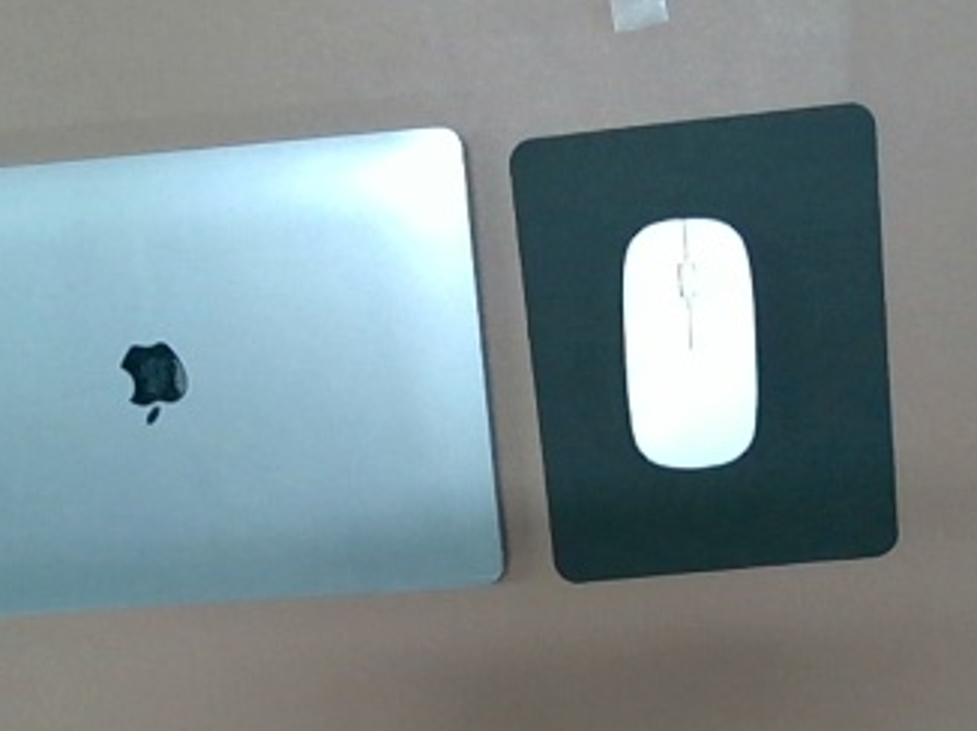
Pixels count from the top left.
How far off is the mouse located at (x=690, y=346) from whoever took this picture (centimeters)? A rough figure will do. 54 cm
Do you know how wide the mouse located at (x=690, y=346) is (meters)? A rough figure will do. 0.06 m
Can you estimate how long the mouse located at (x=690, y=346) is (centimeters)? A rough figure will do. 11 cm
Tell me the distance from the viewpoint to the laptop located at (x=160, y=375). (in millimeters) 543 mm
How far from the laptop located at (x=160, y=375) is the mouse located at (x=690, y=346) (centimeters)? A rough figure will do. 25 cm
